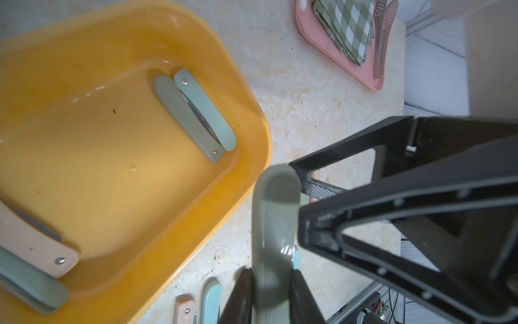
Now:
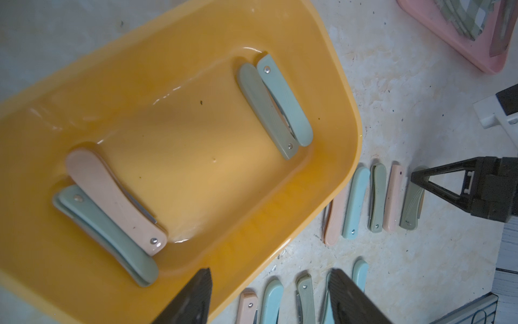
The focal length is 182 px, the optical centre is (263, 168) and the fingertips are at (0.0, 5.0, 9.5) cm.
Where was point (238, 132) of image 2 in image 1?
[159, 139]
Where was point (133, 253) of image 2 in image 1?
[30, 278]
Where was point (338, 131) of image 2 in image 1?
[255, 134]
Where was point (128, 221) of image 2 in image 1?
[21, 242]
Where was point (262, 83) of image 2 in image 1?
[180, 93]
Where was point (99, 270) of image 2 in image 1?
out of view
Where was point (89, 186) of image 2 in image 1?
out of view
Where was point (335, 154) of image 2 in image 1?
[254, 155]
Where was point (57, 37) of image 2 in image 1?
out of view
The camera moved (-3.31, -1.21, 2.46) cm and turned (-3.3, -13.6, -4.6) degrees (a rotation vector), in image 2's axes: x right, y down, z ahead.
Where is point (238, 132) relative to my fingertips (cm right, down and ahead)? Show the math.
Match in image 1: (159, 139)
Lens distortion: small
With the camera's turn undone = (159, 139) rotated by (3.3, 13.6, 4.6) degrees = (212, 125)
Disparity in x = 212 - 238 = -26 px
Pixels from centre = 212 - 263 = -51 px
Depth = (focal length * move right - pixels from centre * move ahead) / disparity = (182 * (-3.31) - (-51) * 2.46) / (-26) = (-602.42 - (-125.46)) / (-26) = -476.96 / (-26) = 18.3 cm
Right of the camera ≈ -2.5 cm
Down from the camera ≈ -3.4 cm
Offset = (right, down, depth) - fingertips = (-2.5, -3.4, 18.3) - (0.0, 5.0, 9.5) = (-2.5, -8.4, 8.8) cm
Between the fingers? no
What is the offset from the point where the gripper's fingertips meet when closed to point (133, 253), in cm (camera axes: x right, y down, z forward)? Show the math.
Match in image 1: (30, 278)
Lens distortion: small
With the camera's turn undone = (30, 278) rotated by (3.3, 13.6, 4.6) degrees = (117, 230)
Disparity in y = 230 - 253 = -23 px
Pixels from centre = 230 - 168 = 62 px
Depth = (focal length * move down - pixels from centre * move ahead) / disparity = (182 * (-1.21) - 62 * 2.46) / (-23) = (-220.22 - 152.52) / (-23) = -372.74 / (-23) = 16.2 cm
Right of the camera ≈ -11.7 cm
Down from the camera ≈ 7.1 cm
Offset = (right, down, depth) - fingertips = (-11.7, 7.1, 16.2) - (0.0, 5.0, 9.5) = (-11.7, 2.1, 6.7) cm
Between the fingers? no
